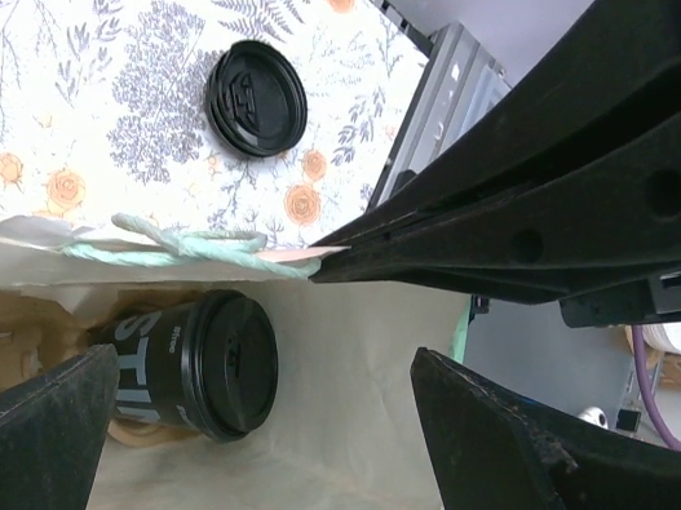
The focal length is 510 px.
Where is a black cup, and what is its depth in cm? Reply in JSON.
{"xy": [198, 360], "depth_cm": 26.4}
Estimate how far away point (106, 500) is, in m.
0.259
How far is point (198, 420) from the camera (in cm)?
27.1
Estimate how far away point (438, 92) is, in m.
0.552
